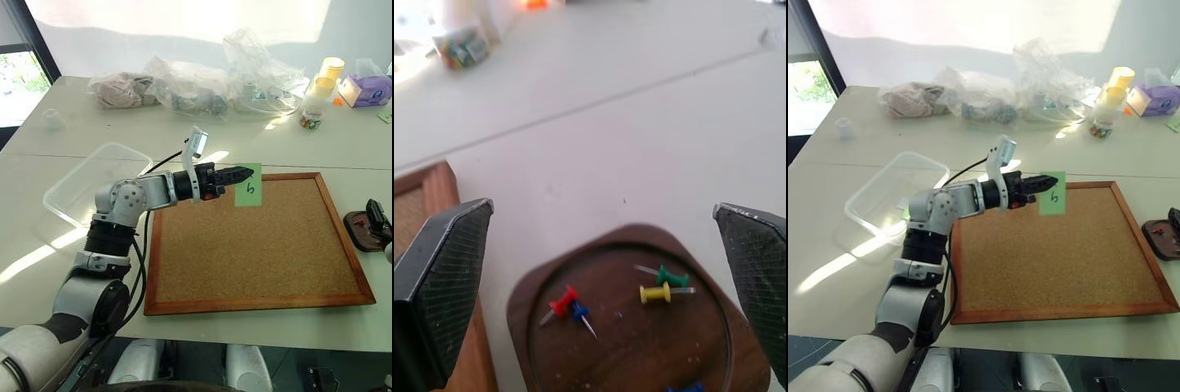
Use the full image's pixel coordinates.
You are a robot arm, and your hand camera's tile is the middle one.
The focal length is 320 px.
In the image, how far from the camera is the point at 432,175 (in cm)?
22.0

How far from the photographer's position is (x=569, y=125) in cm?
26.5

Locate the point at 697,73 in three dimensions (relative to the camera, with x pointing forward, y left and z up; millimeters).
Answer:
(292, -95, 108)

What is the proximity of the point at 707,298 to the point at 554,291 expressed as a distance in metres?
0.070

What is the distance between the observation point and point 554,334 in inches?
5.58

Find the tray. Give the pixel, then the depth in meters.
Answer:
[631,327], 0.142 meters

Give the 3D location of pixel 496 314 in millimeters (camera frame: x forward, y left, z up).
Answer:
(157, 47, -59)

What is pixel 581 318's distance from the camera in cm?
14.6

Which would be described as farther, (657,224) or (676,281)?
(657,224)

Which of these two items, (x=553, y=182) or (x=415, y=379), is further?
(x=553, y=182)

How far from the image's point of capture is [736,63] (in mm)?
295

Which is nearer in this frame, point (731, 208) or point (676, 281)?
point (731, 208)

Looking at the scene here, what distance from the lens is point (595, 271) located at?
162mm

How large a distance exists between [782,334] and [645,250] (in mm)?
94

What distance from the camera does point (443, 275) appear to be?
0.064 meters

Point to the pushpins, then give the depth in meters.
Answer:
(664,286), 0.149 meters

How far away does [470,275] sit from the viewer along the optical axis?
78 mm

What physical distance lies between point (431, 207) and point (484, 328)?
0.297 feet

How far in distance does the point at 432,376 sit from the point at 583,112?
0.239m
